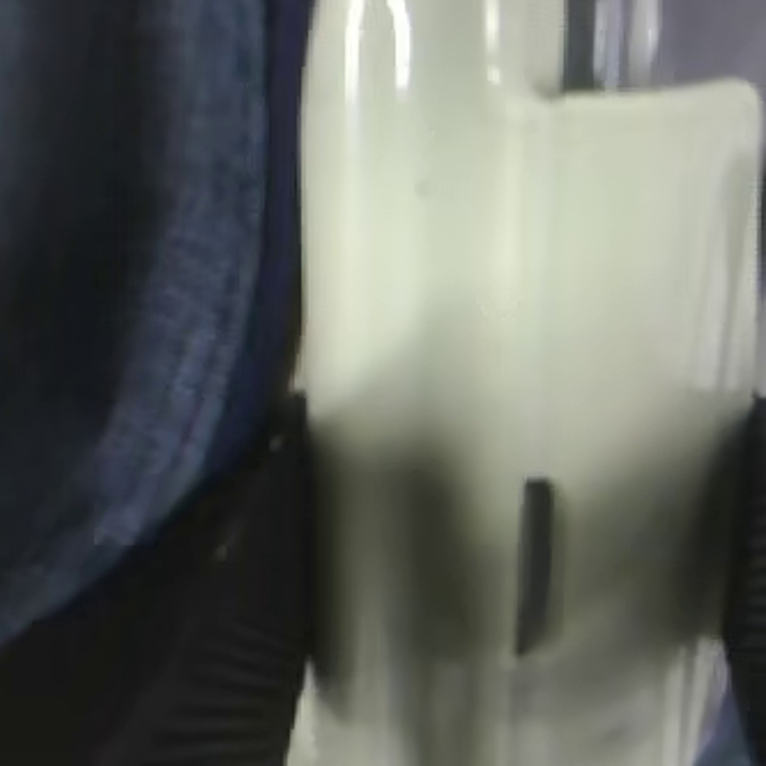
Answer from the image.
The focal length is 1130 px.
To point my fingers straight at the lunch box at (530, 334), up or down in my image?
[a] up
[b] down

a

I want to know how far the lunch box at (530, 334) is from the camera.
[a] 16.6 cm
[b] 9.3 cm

b

